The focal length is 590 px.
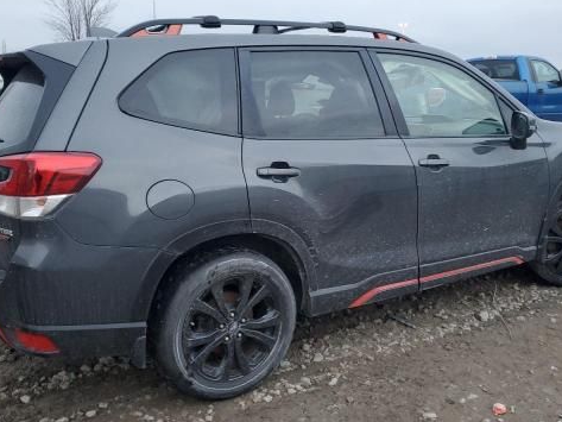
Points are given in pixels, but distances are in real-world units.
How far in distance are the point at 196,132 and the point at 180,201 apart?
0.35 m

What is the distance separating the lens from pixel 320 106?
3.08m

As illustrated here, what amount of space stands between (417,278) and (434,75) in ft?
4.03

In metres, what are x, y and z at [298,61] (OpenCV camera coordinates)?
(0.09, -0.78, 3.08)

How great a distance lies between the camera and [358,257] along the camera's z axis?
311 centimetres

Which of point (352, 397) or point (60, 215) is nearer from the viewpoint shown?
point (60, 215)

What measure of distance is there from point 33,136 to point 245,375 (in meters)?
1.46

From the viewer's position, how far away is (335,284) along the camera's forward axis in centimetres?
308

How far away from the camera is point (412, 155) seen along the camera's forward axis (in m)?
3.23

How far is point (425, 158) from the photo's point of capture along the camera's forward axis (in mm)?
3263

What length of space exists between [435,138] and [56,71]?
6.70 ft

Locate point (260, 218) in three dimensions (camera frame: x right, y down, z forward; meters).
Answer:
(-0.09, 0.03, 2.73)

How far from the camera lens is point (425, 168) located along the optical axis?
3252 millimetres

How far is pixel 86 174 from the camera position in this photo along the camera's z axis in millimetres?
2394

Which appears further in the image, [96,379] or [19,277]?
[96,379]

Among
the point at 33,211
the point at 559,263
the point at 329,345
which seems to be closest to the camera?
the point at 33,211

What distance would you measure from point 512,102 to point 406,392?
2.03m

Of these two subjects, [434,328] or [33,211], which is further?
[434,328]

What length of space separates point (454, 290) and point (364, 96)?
175 centimetres

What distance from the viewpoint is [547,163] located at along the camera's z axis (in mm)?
3810

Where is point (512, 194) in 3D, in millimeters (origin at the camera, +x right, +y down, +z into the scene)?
(1445, -104, 3658)

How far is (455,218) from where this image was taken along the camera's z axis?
342 cm

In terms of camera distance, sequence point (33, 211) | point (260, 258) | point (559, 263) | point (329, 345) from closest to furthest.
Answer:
point (33, 211)
point (260, 258)
point (329, 345)
point (559, 263)
